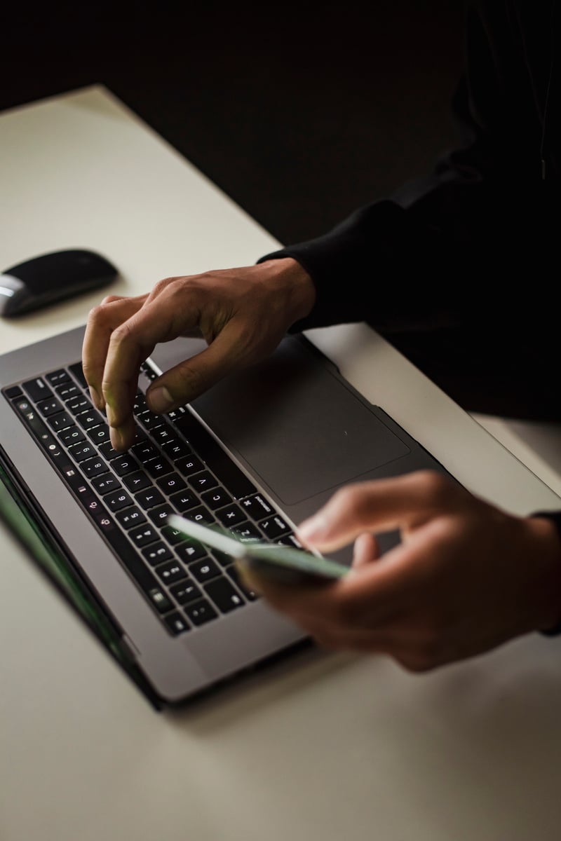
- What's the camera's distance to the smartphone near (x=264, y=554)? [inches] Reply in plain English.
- Estimated at 29.8in.
